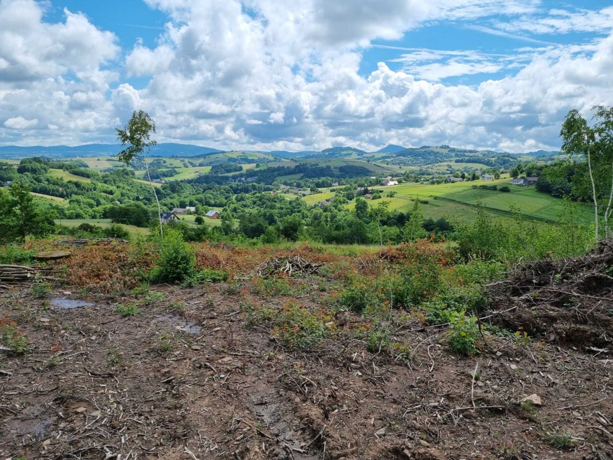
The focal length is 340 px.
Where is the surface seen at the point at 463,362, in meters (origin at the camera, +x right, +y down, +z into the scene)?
(2.28, 1.92, 4.88)

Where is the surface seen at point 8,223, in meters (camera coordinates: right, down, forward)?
(-17.60, -0.38, 19.94)

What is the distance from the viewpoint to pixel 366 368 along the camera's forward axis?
15.6 feet

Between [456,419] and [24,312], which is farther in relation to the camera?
[24,312]

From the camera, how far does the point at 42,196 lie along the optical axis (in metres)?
75.3

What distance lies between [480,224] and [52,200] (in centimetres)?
8759

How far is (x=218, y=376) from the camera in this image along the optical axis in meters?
4.70

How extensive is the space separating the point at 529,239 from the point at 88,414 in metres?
14.5

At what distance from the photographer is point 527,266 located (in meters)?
7.58

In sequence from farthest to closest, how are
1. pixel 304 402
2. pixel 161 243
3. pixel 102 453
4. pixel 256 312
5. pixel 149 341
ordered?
pixel 161 243
pixel 256 312
pixel 149 341
pixel 304 402
pixel 102 453

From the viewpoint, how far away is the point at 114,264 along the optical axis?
32.9 ft

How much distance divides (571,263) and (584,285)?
0.68 meters

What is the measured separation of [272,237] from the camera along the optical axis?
2378 centimetres

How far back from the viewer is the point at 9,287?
8.62 metres

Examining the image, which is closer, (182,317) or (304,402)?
(304,402)

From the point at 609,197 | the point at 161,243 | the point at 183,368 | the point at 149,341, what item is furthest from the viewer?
the point at 609,197

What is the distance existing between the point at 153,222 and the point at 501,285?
30.1 m

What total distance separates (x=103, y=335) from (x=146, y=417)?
2.86 m

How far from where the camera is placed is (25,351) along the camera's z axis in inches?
206

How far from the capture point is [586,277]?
6.35m

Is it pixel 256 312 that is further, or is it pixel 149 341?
pixel 256 312

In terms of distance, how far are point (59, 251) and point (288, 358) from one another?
33.8 feet

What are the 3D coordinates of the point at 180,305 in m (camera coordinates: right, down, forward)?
(-2.82, 1.70, 7.55)
